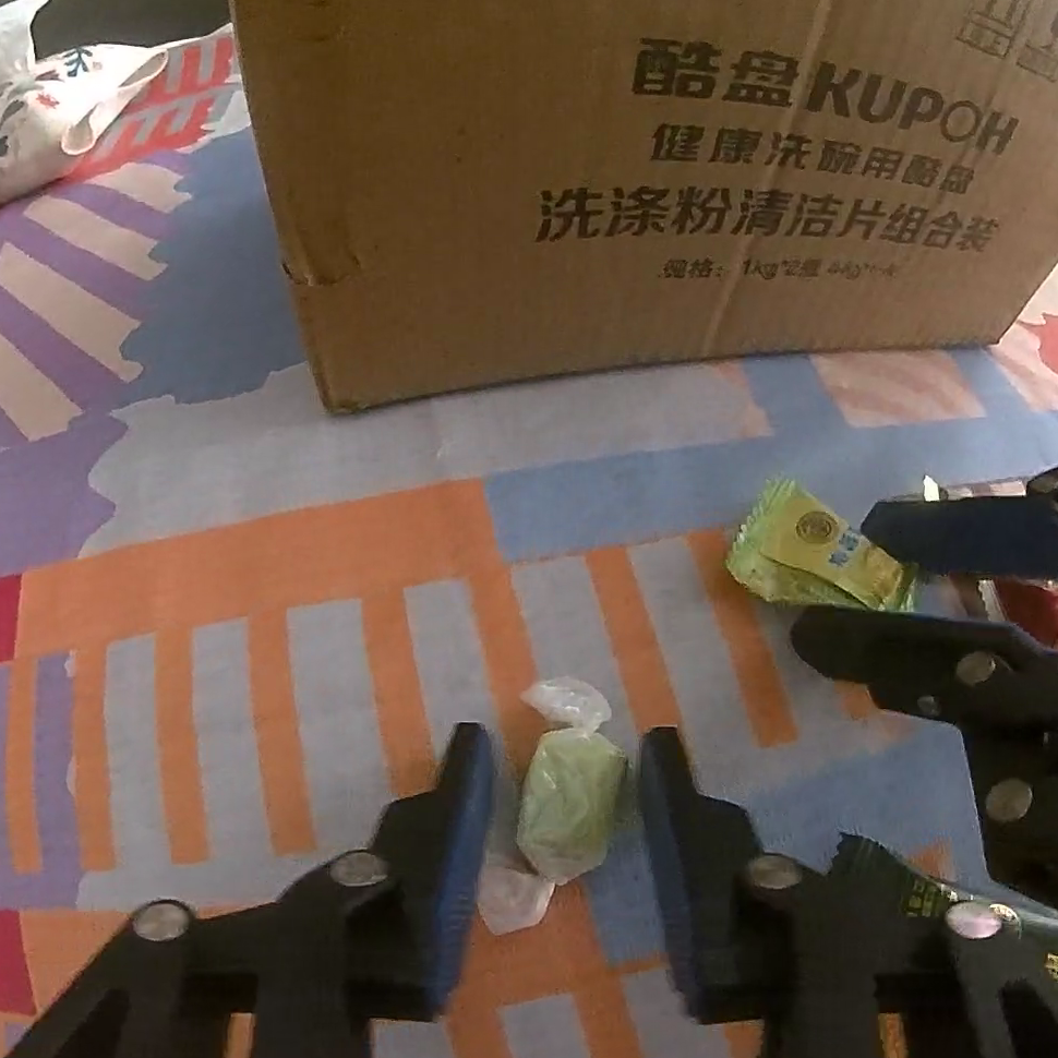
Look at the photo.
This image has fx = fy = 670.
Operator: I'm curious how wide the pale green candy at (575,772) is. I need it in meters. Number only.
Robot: 0.017
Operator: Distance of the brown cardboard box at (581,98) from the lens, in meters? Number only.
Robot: 0.096
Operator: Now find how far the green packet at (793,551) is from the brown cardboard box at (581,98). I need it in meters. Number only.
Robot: 0.102
